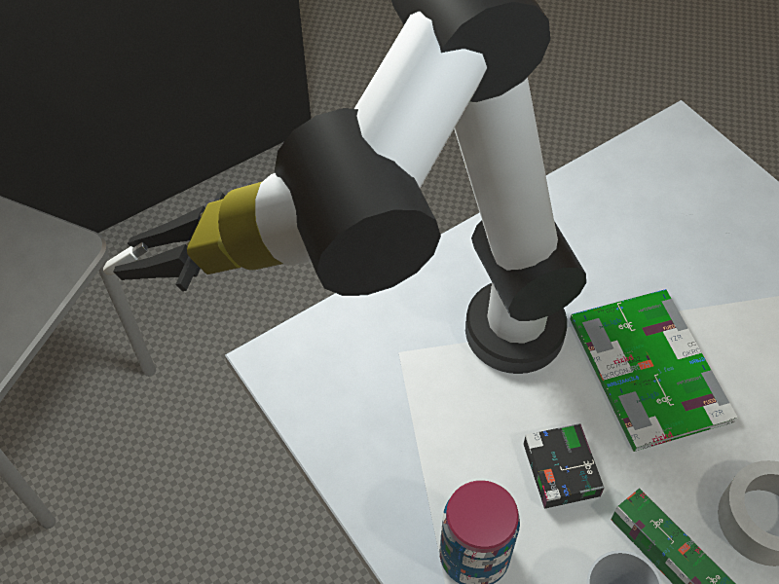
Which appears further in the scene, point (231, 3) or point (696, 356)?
point (231, 3)

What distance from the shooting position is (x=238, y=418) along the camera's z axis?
6.819ft

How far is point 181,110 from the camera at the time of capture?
2232mm

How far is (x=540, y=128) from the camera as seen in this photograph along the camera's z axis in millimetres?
2544

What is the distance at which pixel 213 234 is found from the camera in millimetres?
810

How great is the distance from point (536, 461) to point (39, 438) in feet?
4.213

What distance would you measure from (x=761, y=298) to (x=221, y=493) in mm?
1148

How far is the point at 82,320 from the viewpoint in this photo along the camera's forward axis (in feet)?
7.283

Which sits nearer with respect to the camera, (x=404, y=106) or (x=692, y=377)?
(x=404, y=106)

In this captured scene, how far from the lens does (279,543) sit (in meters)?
1.923

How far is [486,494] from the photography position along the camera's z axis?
103.2cm

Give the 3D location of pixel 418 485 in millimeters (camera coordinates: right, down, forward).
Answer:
(35, 234, 1175)

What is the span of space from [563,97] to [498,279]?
5.235 feet

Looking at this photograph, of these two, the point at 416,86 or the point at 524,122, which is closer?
the point at 416,86

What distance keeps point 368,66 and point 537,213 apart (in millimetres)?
1759

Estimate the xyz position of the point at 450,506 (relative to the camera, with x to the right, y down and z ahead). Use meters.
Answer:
(0.064, 0.226, 1.025)

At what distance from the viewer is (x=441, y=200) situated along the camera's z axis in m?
2.410

